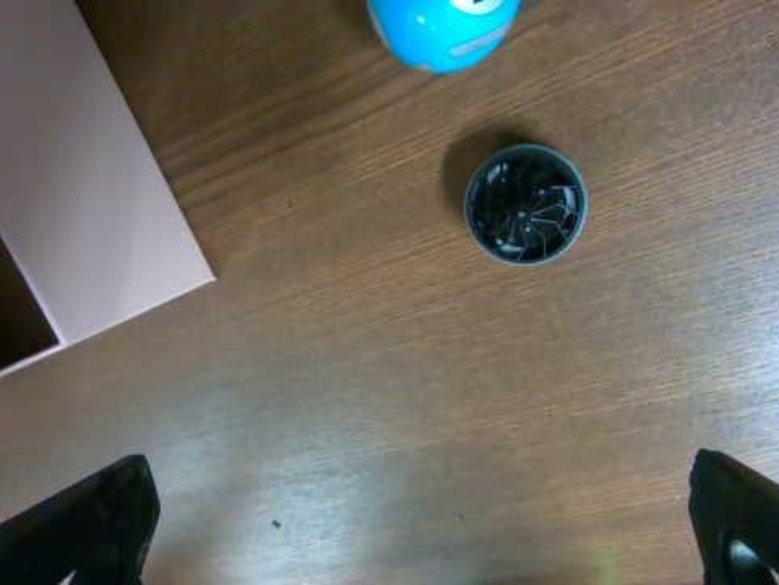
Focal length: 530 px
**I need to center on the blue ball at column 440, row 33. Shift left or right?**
right

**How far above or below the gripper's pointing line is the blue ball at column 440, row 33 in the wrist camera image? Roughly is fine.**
up by 77 millimeters

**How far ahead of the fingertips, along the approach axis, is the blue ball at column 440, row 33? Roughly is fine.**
roughly 144 millimeters

